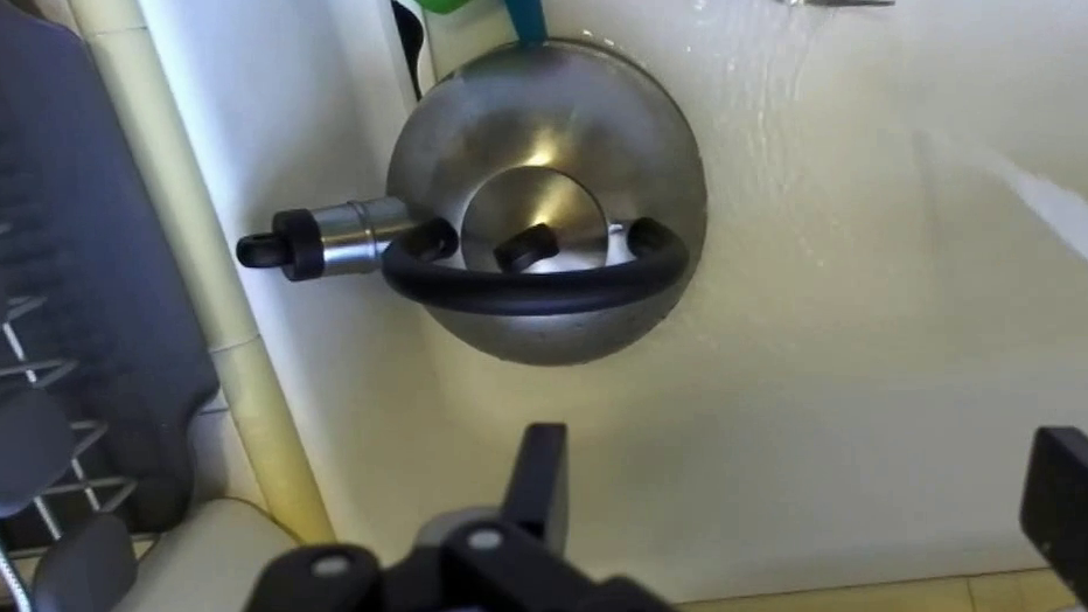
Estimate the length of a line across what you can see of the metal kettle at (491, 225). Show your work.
Real span ≈ 16.5 cm
Edge pixels: (409, 121), (595, 357)
Span in the image = √((595 - 409)² + (357 - 121)²) = 300 px
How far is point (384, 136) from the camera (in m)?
0.543
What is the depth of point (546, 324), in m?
0.465
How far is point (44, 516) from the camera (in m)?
0.366
